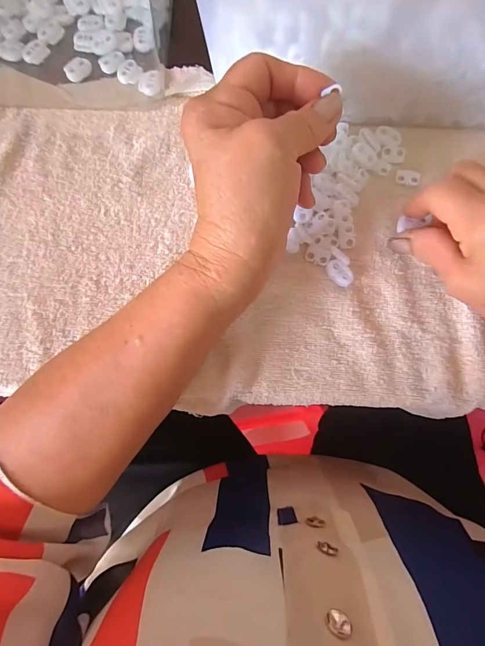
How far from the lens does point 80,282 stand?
0.28m

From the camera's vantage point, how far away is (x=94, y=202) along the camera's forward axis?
292mm

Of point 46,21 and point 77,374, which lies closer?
point 77,374

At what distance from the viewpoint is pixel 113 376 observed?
0.664 feet

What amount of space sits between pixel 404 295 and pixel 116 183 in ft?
0.79

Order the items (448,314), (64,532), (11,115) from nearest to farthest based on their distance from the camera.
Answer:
(64,532) < (448,314) < (11,115)

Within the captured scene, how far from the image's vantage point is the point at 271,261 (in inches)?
7.99

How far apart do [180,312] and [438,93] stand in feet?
0.81

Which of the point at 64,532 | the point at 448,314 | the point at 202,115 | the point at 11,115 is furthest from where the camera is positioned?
the point at 11,115

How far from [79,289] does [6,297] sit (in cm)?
5.4

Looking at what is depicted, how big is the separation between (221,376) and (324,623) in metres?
0.15

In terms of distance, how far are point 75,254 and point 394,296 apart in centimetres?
24.2

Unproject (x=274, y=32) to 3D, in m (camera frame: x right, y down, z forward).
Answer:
(0.021, -0.192, 0.244)

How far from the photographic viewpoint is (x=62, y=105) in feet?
1.02

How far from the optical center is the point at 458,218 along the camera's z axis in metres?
0.21

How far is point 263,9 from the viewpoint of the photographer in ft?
0.81

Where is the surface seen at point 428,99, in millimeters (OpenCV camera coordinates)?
(137, -165, 273)

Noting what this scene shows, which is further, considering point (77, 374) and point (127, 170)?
point (127, 170)

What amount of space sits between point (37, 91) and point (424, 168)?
0.33 m

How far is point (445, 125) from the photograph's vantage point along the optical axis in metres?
0.30

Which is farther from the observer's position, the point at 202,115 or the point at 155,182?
the point at 155,182

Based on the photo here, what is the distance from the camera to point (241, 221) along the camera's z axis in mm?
183

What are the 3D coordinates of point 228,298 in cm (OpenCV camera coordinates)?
(-0.7, -1.3, 20.1)
